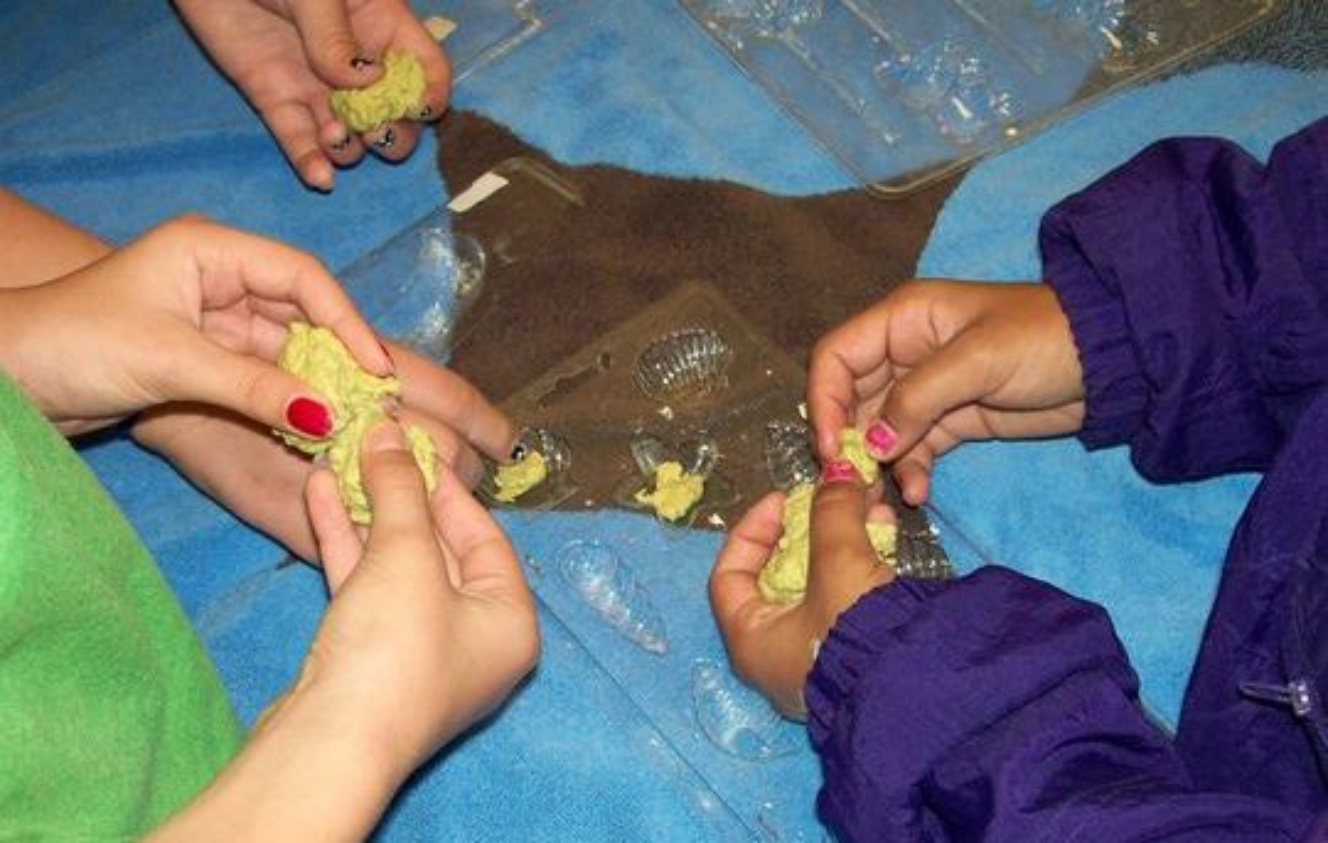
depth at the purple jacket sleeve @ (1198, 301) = 1.053 metres
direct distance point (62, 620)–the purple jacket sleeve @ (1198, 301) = 0.526 metres
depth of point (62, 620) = 0.888 metres
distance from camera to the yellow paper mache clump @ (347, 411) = 0.997 metres
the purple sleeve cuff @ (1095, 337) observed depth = 1.067 metres
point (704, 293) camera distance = 1.187 metres
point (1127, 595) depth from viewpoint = 1.109 metres
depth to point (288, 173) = 1.259 metres
